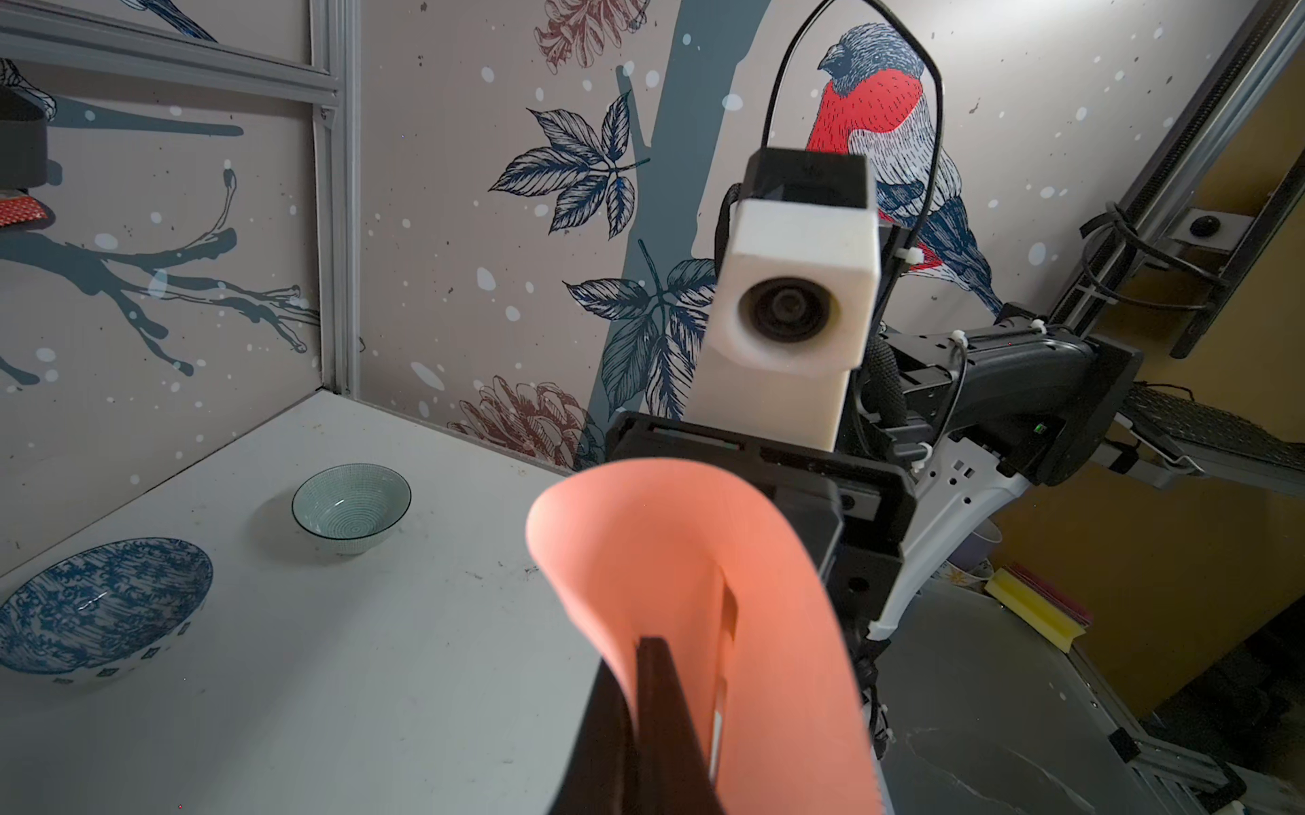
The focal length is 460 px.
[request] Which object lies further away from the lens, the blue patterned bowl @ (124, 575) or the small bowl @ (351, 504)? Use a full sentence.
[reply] Between the blue patterned bowl @ (124, 575) and the small bowl @ (351, 504), the more distant from the lens is the small bowl.
